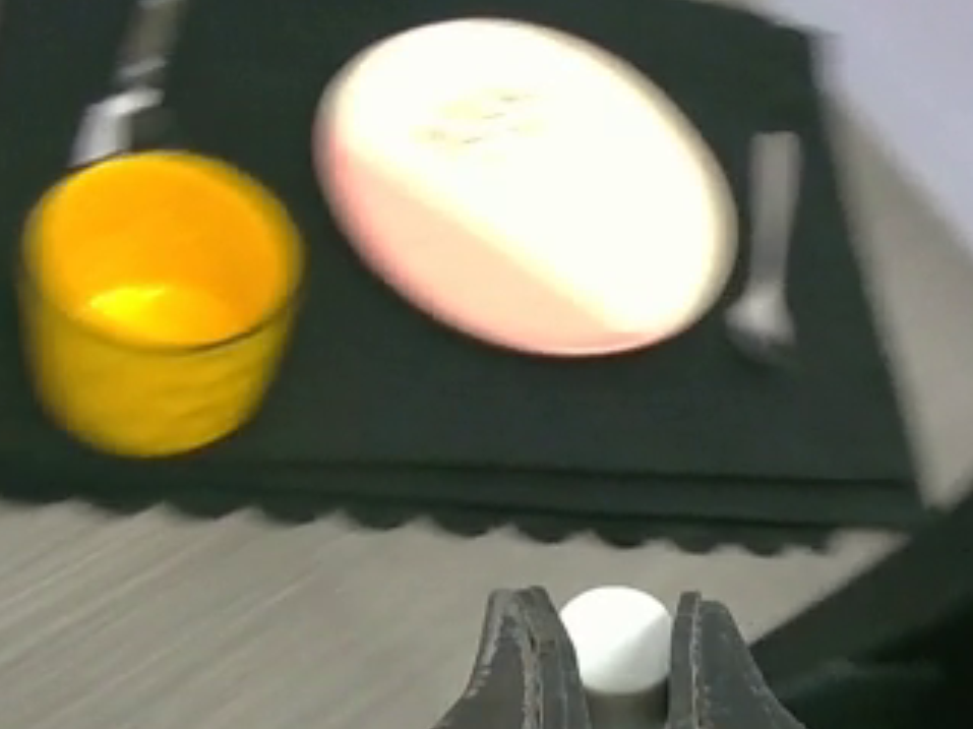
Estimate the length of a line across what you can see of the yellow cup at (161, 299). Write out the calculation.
True span ≈ 11.4 cm
Opposite edges: (161, 154), (161, 456)
Span in the image = 456 - 154 = 302 px
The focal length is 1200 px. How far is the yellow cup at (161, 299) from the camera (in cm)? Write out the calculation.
Distance = focal length × true span / span in the image = 1200 × 11.4 / 302 = 45.3 cm
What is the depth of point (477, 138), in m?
0.611
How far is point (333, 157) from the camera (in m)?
0.564
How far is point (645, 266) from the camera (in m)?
0.615
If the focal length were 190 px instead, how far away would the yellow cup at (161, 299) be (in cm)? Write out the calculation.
Distance = focal length × true span / span in the image = 190 × 11.4 / 302 = 7.2 cm
